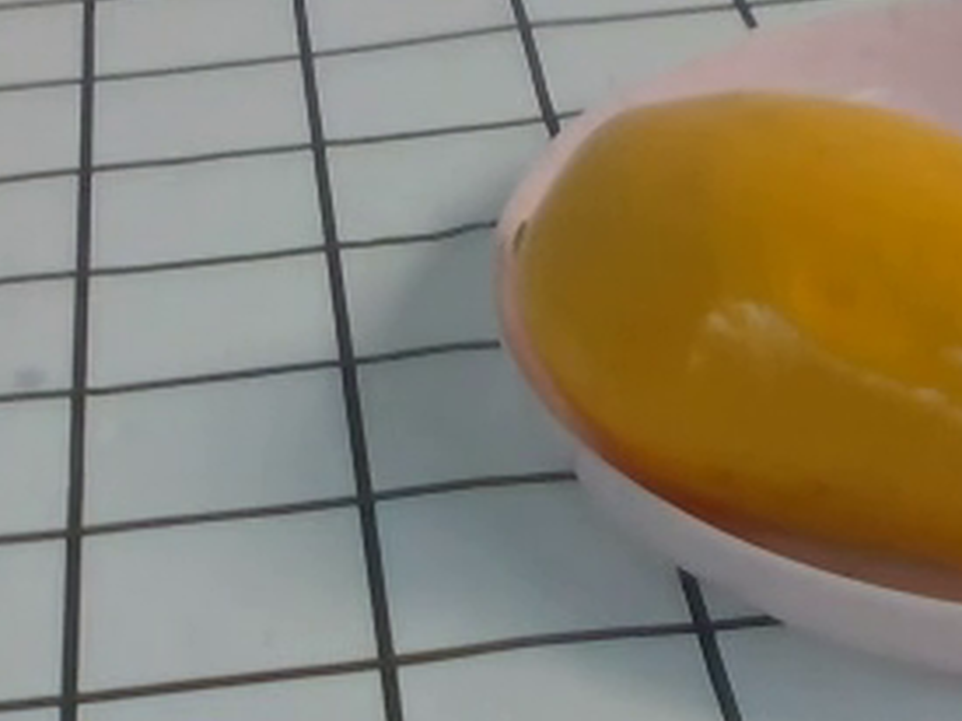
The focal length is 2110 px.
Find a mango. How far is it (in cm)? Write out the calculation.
Pixel: (837, 323)
Opposite edges: (857, 546), (952, 137)
Size in the image = √((952 - 857)² + (546 - 137)²) = 420 px
Physical size ≈ 6.3 cm
Distance from the camera = focal length · physical size / size in the image = 2110 · 6.3 / 420 = 31.6 cm
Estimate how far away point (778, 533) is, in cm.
31.1
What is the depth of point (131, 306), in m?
0.394
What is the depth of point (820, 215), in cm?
29.8
